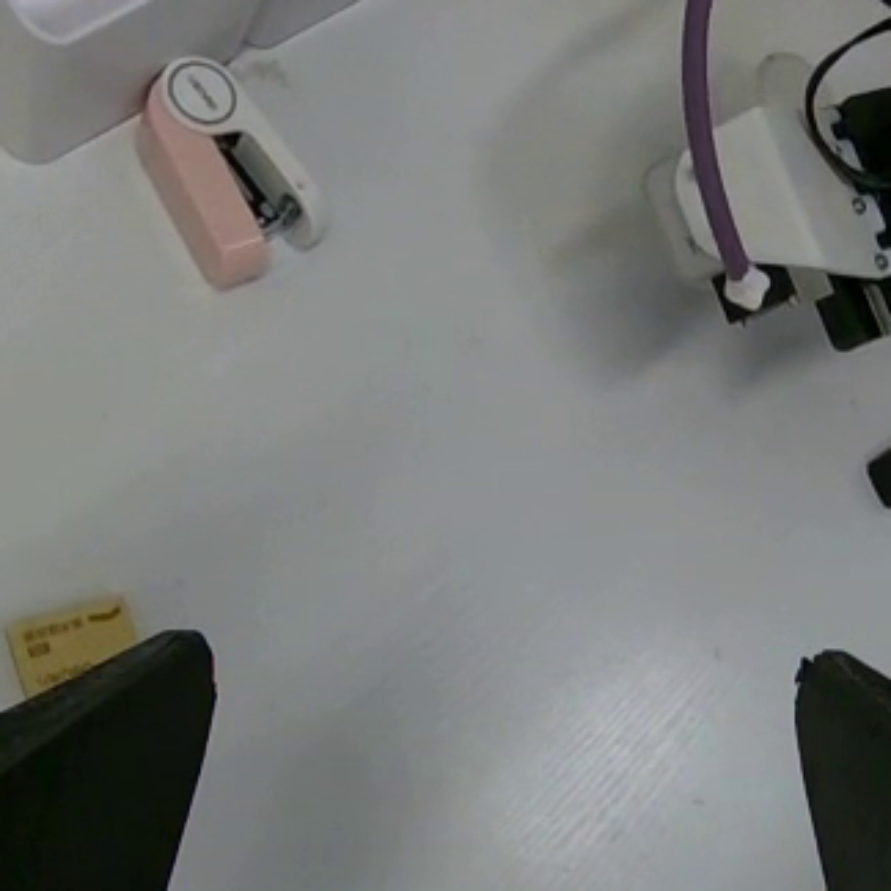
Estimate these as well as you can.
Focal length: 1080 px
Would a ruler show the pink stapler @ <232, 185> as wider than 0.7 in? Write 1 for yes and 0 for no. 1
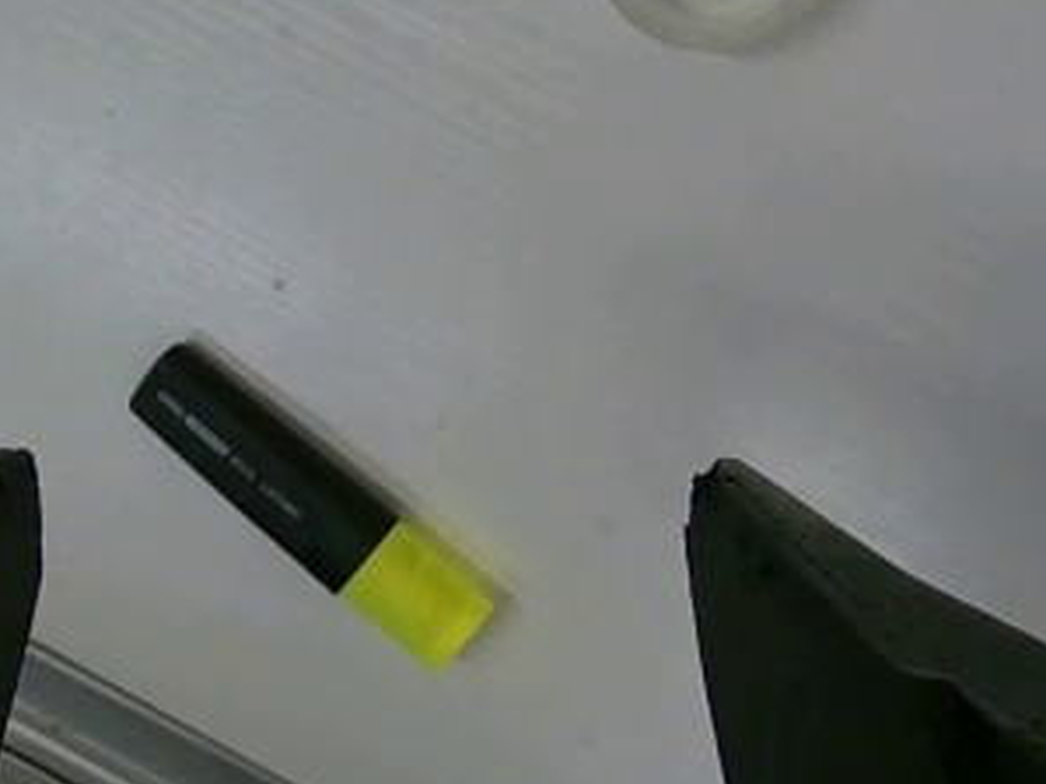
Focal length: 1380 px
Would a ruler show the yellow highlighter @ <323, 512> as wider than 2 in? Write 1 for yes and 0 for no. 0
